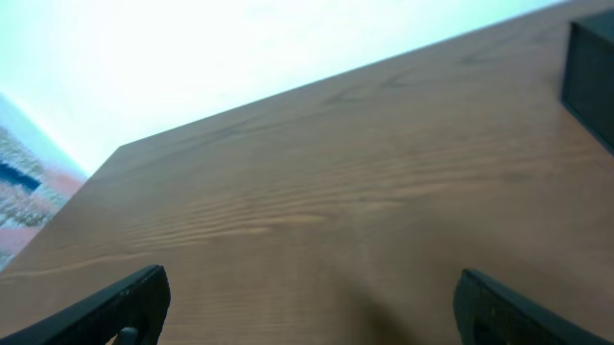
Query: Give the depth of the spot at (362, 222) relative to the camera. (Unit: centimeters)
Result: Approximately 28.8 cm
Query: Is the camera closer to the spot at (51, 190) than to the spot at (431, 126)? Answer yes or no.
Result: No
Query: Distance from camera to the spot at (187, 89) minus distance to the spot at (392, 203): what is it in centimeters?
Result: Approximately 36.4 cm
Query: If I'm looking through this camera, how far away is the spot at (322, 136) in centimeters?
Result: Approximately 43.0 cm
